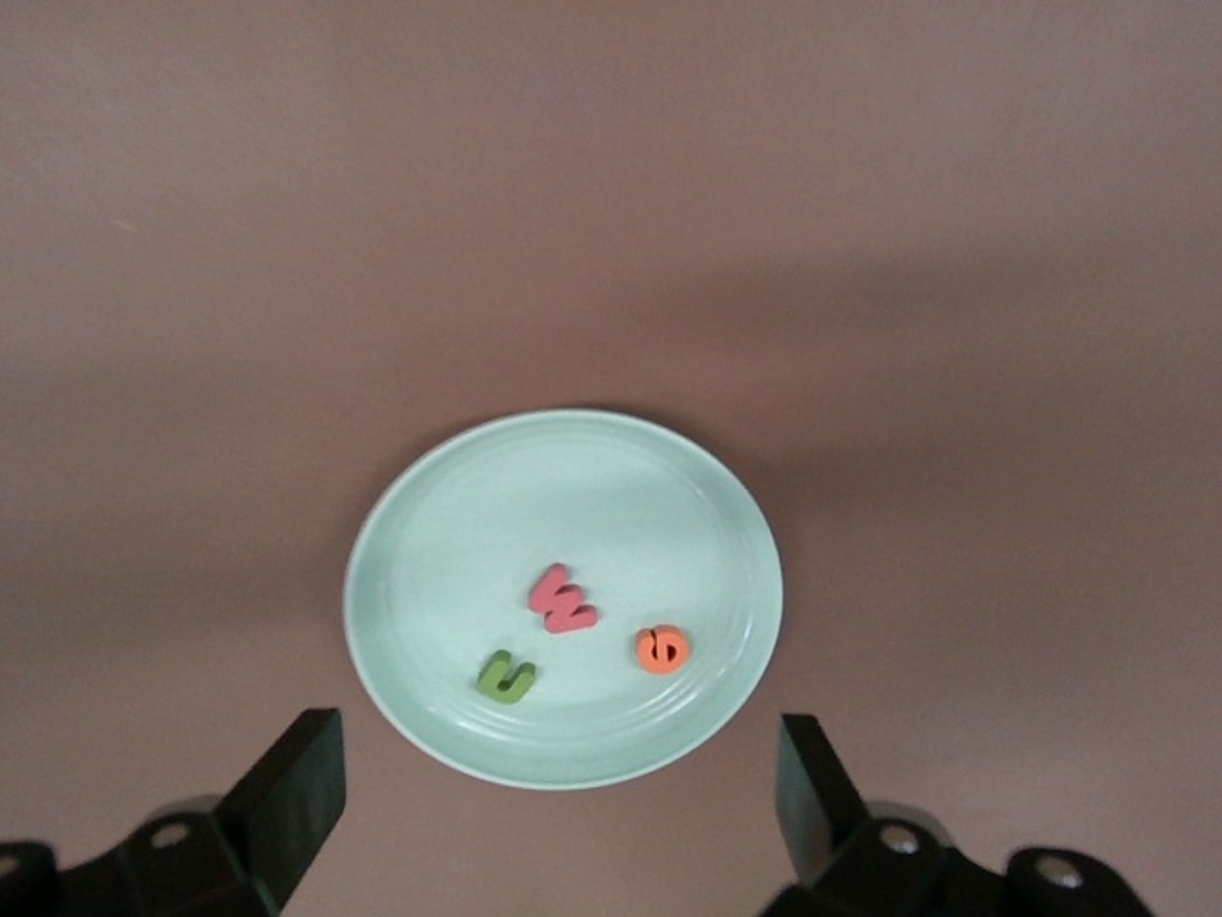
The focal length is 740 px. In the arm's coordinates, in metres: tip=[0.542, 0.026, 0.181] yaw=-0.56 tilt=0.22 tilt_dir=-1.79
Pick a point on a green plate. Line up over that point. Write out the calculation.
Green plate: pixel (604, 495)
Where the gripper would land: (556, 467)
Gap right in the image: about 0.020 m
Gap up in the image: about -0.016 m
Image right, in the arm's axes = (cos(yaw), sin(yaw)) = (cos(-0.56), sin(-0.56)) = (0.847, -0.531)
Image up, in the arm's axes = (-sin(yaw), cos(yaw)) = (0.531, 0.847)
Move = gap right * image right + gap up * image up = 0.020 * (0.847, -0.531) + (-0.016) * (0.531, 0.847) = (0.008, -0.024) m
Target = tip + move = (0.542, 0.026) + (0.008, -0.024) = (0.550, 0.002) m
Length of the move = sqrt(0.008^2 + (-0.024)^2) = 0.025 m
Lined up already (within 0.02 m)? 0.025 >= 0.02, so no
